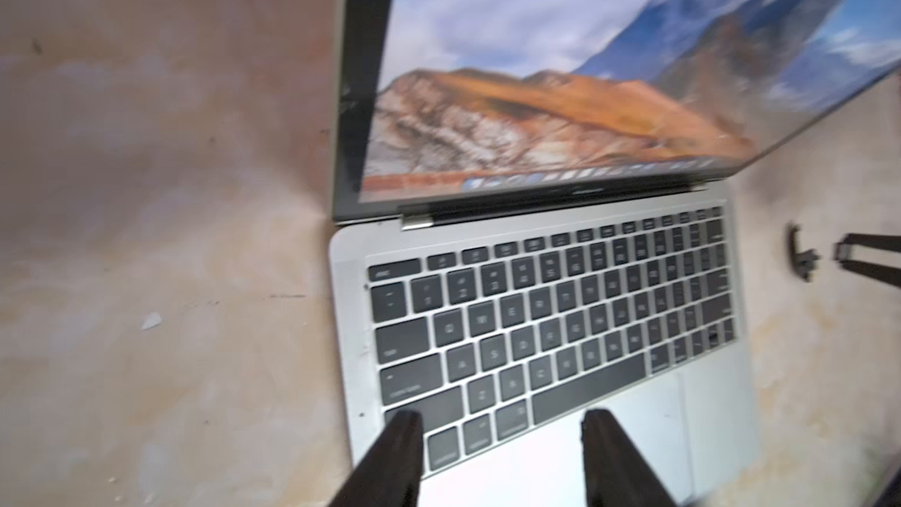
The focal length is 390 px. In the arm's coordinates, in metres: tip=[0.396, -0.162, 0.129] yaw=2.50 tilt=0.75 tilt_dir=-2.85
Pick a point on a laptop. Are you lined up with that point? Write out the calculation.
Laptop: at (586, 50)
Spot straight below the gripper: (389, 348)
Offset right in the image ≈ 0.032 m
Offset up in the image ≈ 0.100 m
Image right, in the arm's axes = (cos(yaw), sin(yaw)) = (cos(2.50), sin(2.50)) = (-0.801, 0.598)
Image up, in the arm's axes = (-sin(yaw), cos(yaw)) = (-0.598, -0.801)
Move = offset right × image right + offset up × image up = 0.032 × (-0.801, 0.598) + 0.100 × (-0.598, -0.801) = (-0.085, -0.061) m
Goal = tip + move = (0.396, -0.162) + (-0.085, -0.061) = (0.311, -0.223) m
Length of the move = √((-0.085)² + (-0.061)²) = 0.105 m
Lined up (within 0.02 m)? 0.105 ≥ 0.02, so no
